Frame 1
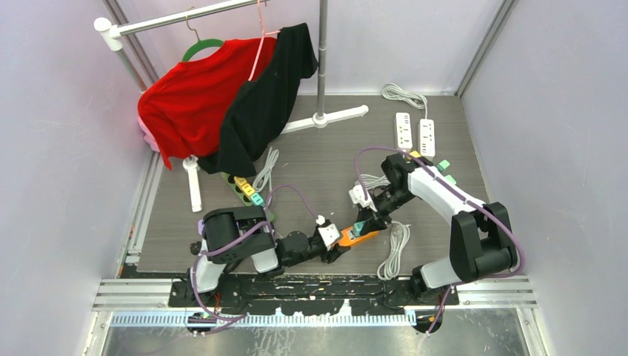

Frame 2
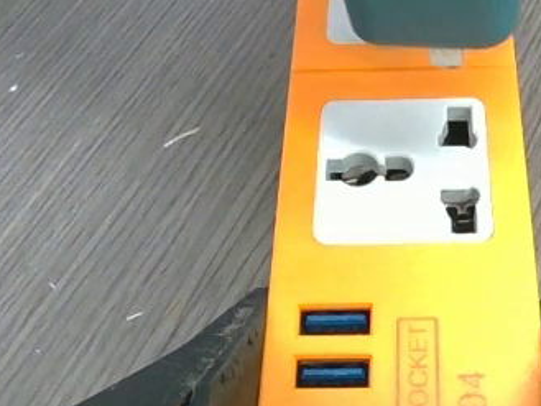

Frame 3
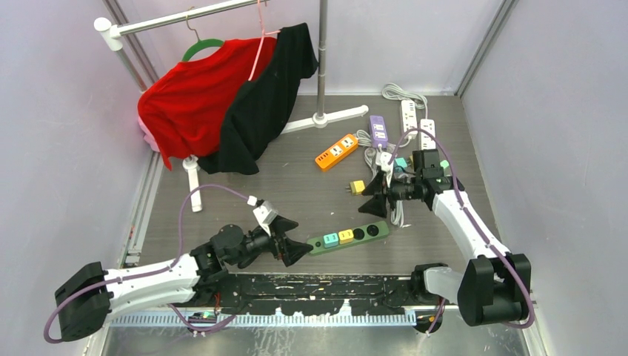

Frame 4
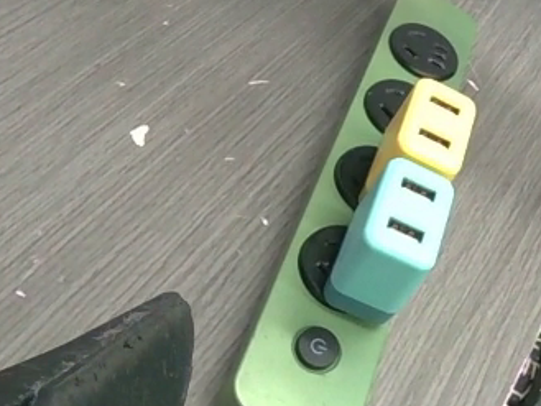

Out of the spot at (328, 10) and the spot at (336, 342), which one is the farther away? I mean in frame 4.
The spot at (328, 10), by depth.
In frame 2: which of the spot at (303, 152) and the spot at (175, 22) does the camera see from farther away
The more distant is the spot at (175, 22).
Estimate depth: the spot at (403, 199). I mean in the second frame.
13 centimetres.
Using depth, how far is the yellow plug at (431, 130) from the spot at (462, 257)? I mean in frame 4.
Close to 9 centimetres.
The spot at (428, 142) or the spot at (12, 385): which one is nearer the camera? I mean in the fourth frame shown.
The spot at (12, 385) is in front.
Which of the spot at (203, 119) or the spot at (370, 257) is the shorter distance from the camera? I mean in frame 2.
The spot at (370, 257) is closest.
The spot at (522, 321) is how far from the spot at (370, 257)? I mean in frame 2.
Roughly 3 centimetres in a straight line.
